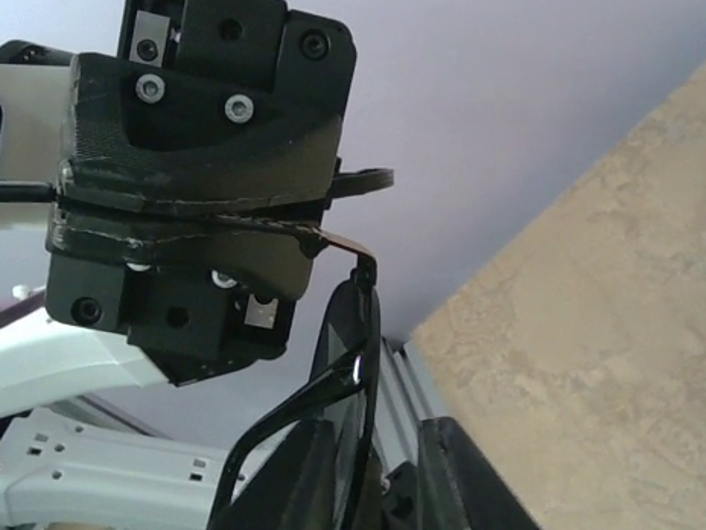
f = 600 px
what's the real distance the surface at (545,111) to the surface at (162,15)
(Unit: millimetres) Number only.
Answer:
582
Report the depth value at the surface at (498,168). (Unit: millimetres) Number only.
Answer:
688
Please compute the straight-line distance between the surface at (440,341) and the surface at (469,338). (Unit: millimetres) Number only.
Answer:
40
Give me the depth of the surface at (206,37). (Unit: millimetres) Number only.
Answer:
159
Guess how far the surface at (440,341) is from the lens. (Unit: millimetres) Number only.
Answer:
653
In the actual world, the surface at (498,168) is how far from the surface at (312,116)? (Unit: millimetres) Number only.
Answer:
583
Estimate the distance from the camera to the surface at (162,15). (Unit: millimetres) Number only.
Answer:
163
The surface at (469,338) — depth? (Unit: millimetres) Number only.
Answer:
623
